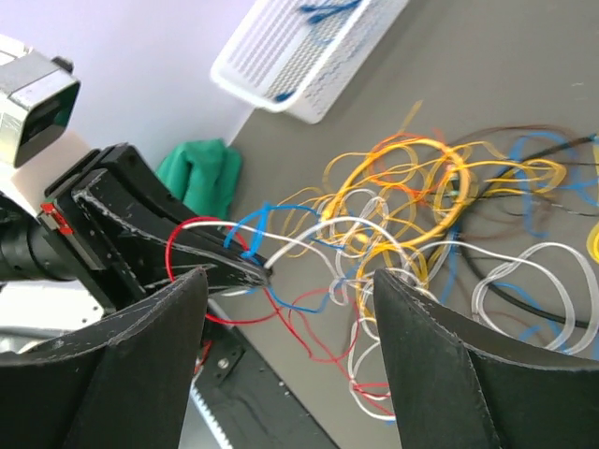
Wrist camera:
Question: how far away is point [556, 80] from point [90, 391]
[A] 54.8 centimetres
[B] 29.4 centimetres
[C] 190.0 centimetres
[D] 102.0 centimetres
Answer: [A] 54.8 centimetres

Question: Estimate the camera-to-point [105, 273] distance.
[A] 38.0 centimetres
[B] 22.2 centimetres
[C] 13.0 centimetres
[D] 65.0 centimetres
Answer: [B] 22.2 centimetres

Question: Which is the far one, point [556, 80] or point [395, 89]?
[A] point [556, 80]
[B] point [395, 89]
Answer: [B] point [395, 89]

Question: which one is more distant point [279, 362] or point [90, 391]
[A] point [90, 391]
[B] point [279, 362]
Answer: [B] point [279, 362]

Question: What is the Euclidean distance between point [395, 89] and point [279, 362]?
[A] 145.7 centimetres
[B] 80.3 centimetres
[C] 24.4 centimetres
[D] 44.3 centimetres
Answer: [D] 44.3 centimetres

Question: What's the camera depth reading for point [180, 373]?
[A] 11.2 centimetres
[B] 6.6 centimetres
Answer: [A] 11.2 centimetres

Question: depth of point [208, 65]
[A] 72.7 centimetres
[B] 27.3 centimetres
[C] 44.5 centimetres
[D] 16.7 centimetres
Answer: [A] 72.7 centimetres

